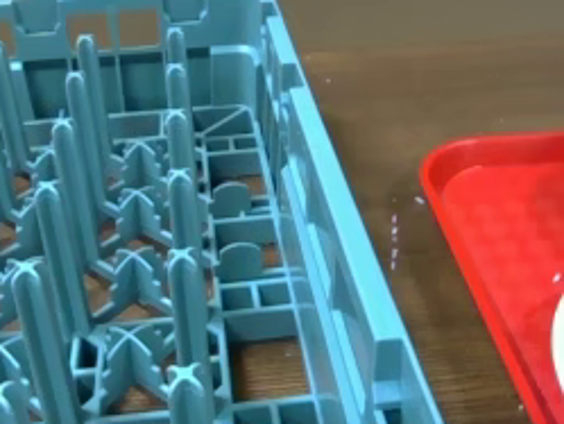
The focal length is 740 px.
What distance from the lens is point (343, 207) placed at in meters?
0.244

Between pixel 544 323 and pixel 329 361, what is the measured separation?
144 mm

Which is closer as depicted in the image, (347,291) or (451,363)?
(347,291)

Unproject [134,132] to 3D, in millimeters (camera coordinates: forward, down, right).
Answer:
(481, -53, -98)

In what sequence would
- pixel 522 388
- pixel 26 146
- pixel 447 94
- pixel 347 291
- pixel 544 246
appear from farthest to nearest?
pixel 447 94, pixel 26 146, pixel 544 246, pixel 522 388, pixel 347 291

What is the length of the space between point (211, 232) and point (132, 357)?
9.9 centimetres

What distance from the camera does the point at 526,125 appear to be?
0.504 metres

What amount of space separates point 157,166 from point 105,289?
9.1 cm

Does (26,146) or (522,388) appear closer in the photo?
(522,388)

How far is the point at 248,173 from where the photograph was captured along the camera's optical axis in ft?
1.459

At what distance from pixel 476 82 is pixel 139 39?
0.840ft

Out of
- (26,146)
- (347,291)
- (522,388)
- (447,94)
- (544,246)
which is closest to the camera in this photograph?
(347,291)

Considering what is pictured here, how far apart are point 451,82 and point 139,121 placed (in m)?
0.240

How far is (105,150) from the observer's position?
433mm

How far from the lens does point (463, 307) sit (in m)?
0.361

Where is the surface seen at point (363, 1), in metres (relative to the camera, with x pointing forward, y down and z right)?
(0.600, -0.175, 0.067)

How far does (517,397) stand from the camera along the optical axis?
1.036 feet

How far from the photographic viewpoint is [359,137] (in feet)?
1.635

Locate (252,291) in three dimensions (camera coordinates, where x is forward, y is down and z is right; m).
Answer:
(0.352, 0.037, -0.014)

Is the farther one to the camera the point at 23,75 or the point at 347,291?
the point at 23,75

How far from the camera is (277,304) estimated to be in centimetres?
34.9

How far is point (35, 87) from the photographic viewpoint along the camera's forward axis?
0.470m

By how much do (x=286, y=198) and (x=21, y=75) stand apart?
0.719 feet
